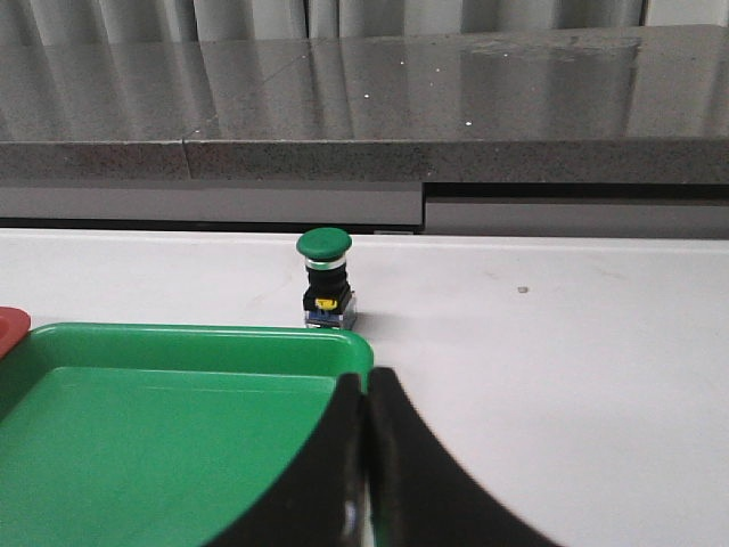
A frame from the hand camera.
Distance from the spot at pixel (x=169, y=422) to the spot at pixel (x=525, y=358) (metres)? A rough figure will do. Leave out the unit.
0.24

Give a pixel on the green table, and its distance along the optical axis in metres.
green table not found

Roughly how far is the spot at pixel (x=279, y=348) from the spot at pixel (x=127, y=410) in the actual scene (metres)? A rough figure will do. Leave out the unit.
0.10

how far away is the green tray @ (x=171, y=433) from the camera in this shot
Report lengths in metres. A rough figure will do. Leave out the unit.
0.34

